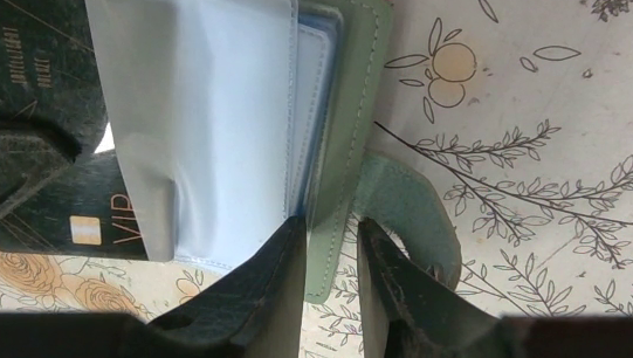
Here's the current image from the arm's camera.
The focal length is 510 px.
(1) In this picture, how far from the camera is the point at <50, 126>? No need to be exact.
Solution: 14 centimetres
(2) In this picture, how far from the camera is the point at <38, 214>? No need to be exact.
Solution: 16 centimetres
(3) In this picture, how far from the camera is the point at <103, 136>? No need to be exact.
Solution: 14 centimetres
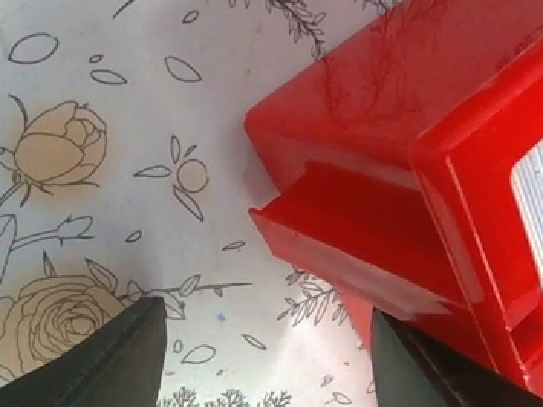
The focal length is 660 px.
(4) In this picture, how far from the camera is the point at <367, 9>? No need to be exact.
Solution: 16 centimetres
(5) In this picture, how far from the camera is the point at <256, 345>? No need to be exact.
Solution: 17 centimetres
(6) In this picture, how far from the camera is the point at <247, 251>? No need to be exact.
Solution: 16 centimetres
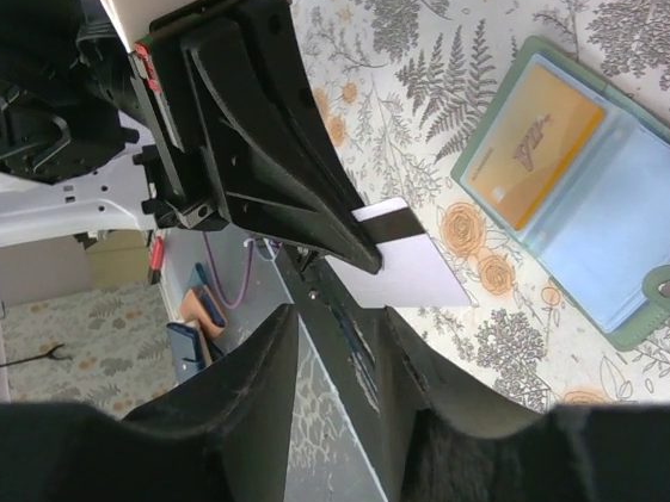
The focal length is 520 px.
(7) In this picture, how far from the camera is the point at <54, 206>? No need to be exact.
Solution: 44 centimetres
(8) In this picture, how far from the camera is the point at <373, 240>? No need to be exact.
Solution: 23 centimetres
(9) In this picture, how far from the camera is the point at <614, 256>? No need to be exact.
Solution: 27 centimetres
